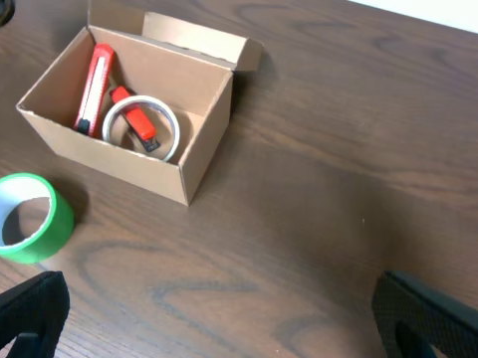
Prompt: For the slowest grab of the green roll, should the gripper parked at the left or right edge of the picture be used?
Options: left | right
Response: right

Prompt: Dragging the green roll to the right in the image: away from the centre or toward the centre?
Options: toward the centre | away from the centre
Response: toward the centre

